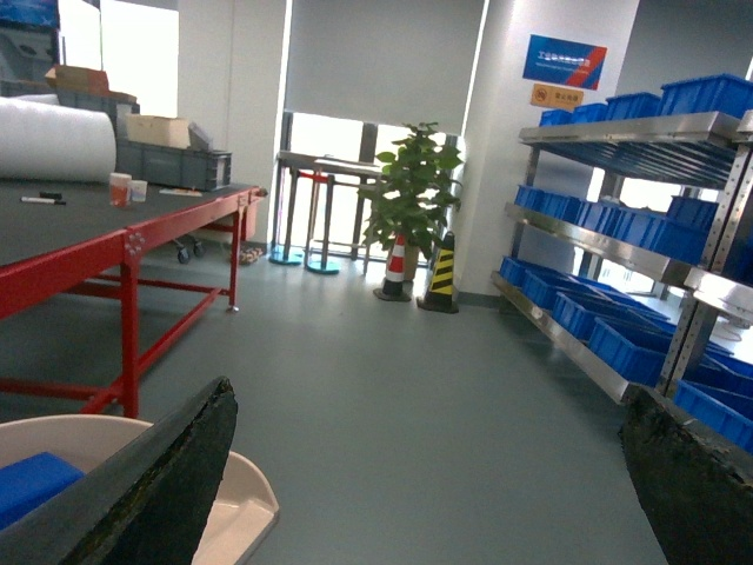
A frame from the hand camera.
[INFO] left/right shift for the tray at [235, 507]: left by 10.8 cm
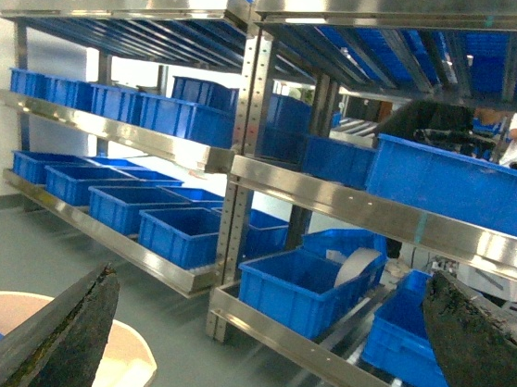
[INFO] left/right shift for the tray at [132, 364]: left by 9.4 cm
